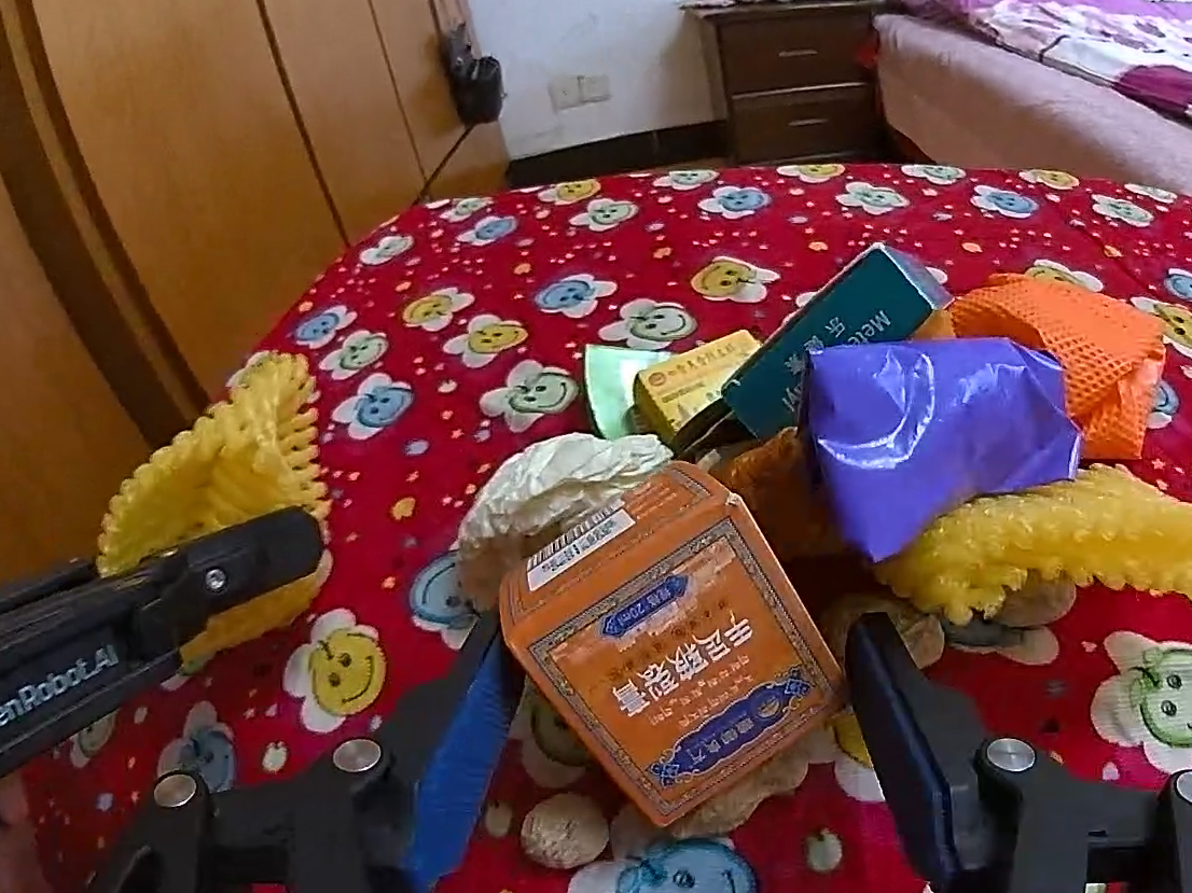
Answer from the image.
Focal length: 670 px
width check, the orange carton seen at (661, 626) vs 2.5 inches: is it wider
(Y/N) N
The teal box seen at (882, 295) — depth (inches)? Its depth is about 5.0 inches.
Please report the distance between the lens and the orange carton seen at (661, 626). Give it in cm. It's 10.1 centimetres away.
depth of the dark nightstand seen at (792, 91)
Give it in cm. 149.8 centimetres from the camera.
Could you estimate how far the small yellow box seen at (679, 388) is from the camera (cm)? I'd say 19.7 centimetres.
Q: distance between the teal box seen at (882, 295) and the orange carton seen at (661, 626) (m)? My estimate is 0.076 metres.
